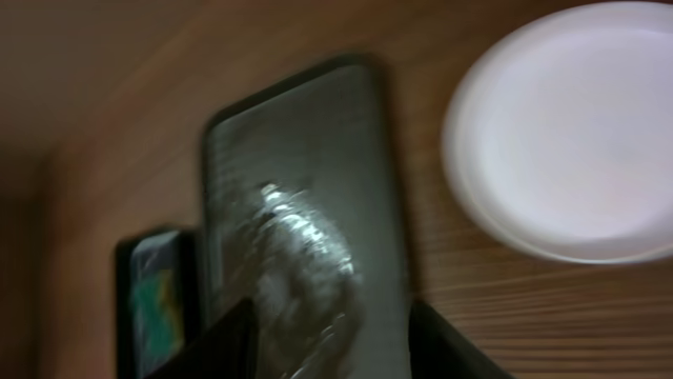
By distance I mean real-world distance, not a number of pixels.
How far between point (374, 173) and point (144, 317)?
1.387 ft

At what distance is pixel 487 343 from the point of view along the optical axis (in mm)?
291

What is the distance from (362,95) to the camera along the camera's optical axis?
386mm

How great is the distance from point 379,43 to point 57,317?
0.872 meters

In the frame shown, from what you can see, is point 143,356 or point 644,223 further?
point 143,356

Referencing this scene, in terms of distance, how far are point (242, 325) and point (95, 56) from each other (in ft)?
2.450

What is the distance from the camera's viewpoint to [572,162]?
0.273 m

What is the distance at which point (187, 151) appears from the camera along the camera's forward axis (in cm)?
55.4

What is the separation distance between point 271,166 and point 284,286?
15.3 cm

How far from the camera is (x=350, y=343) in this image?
0.359 metres

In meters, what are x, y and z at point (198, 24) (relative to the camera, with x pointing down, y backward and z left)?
(-0.279, -0.578, 0.231)

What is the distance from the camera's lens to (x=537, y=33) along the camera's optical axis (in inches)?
11.58

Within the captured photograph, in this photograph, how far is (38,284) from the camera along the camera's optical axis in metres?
0.815

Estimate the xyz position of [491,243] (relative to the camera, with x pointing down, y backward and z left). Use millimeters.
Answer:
(48, -297, -138)

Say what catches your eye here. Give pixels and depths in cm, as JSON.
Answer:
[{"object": "plates", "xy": [569, 125], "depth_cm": 27.6}, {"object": "tray", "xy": [305, 137], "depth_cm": 42.3}]

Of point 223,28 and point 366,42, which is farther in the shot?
point 223,28

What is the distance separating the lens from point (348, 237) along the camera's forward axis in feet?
1.226
